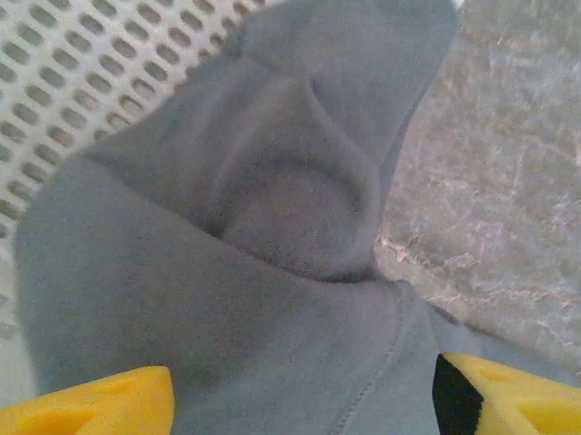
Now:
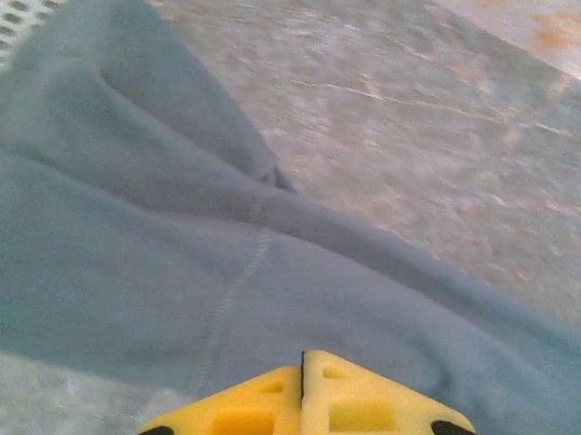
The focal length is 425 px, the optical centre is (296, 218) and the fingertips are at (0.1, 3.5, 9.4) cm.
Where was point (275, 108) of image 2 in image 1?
[466, 154]
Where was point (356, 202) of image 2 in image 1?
[521, 289]
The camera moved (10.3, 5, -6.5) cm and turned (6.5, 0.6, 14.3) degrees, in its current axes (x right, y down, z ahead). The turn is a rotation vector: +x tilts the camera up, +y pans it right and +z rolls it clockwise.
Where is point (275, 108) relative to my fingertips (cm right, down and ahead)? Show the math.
Same point in image 1: (466, 154)
Lens distortion: small
Corrected for the turn = (466, 154) rotated by (-6.5, -0.6, -14.3) degrees = (444, 164)
Parallax in x = 444 - 275 = 169 px
Pixels from centre = 444 - 296 = 148 px
Depth = (focal length · move right - pixels from centre · move ahead) / parallax = (425 · 10.3 - 148 · (-6.5)) / 169 = (4377.5 - (-962)) / 169 = 5339.5 / 169 = 31.6 cm
Right of the camera = (x - centre x) · depth / focal length = (275 - 296) · 31.6 / 425 = -1.6 cm
Down from the camera = (y - centre y) · depth / focal length = (108 - 218) · 31.6 / 425 = -8.2 cm
Offset = (right, down, depth) - fingertips = (-1.6, -8.2, 31.6) - (0.1, 3.5, 9.4) = (-1.7, -11.7, 22.2) cm
Between the fingers? no
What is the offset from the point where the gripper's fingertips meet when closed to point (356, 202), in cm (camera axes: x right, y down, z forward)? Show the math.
Same point in image 1: (521, 289)
Lens distortion: small
Corrected for the turn = (521, 289) rotated by (-6.5, -0.6, -14.3) degrees = (536, 280)
Parallax in x = 536 - 356 = 180 px
Pixels from centre = 536 - 296 = 240 px
Depth = (focal length · move right - pixels from centre · move ahead) / parallax = (425 · 10.3 - 240 · (-6.5)) / 180 = (4377.5 - (-1560)) / 180 = 5937.5 / 180 = 33.0 cm
Right of the camera = (x - centre x) · depth / focal length = (356 - 296) · 33.0 / 425 = 4.7 cm
Down from the camera = (y - centre y) · depth / focal length = (202 - 218) · 33.0 / 425 = -1.2 cm
Offset = (right, down, depth) - fingertips = (4.7, -1.2, 33.0) - (0.1, 3.5, 9.4) = (4.6, -4.7, 23.6) cm
Between the fingers? no
